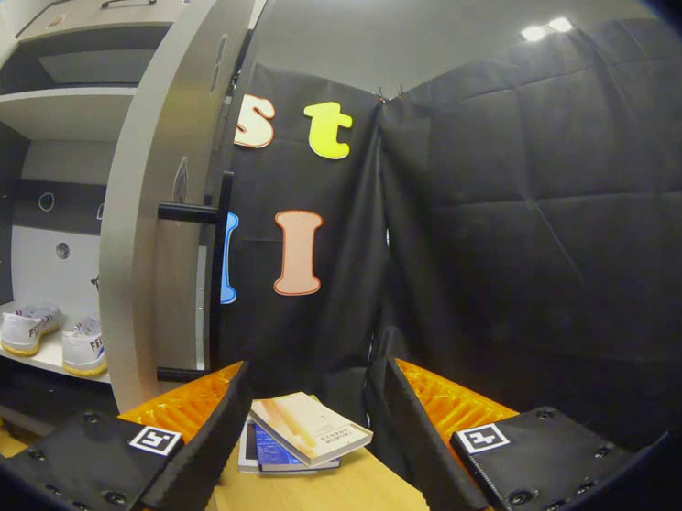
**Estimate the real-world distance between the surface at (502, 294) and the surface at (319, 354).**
653 mm

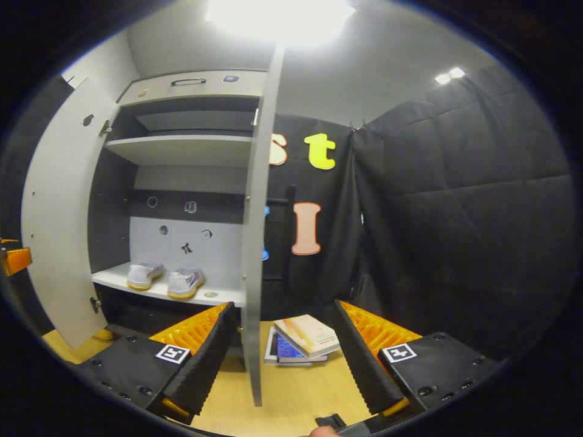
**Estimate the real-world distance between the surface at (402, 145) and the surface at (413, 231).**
434 mm

